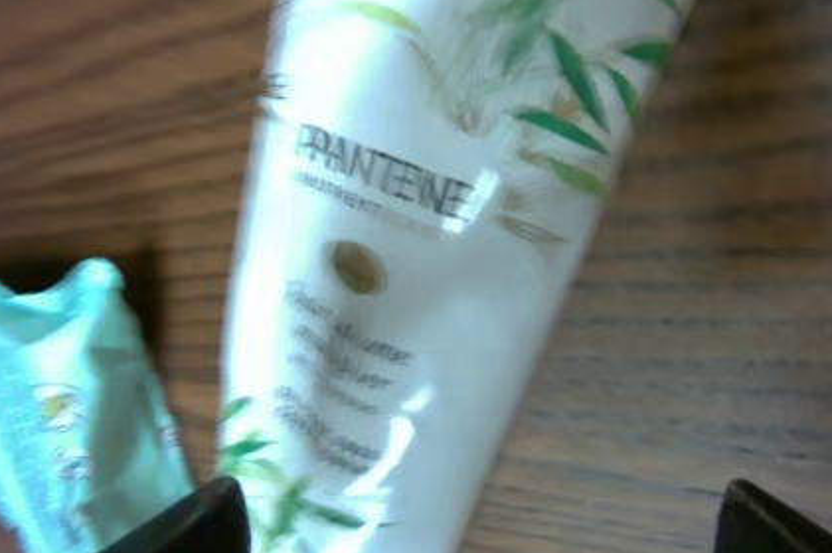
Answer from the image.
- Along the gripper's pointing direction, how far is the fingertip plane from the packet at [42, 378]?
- Estimated 2.3 in.
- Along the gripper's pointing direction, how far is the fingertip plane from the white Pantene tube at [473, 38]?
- Estimated 1.4 in.
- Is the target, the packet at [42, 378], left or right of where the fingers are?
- The answer is left.
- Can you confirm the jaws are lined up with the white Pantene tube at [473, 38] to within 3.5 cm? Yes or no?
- no
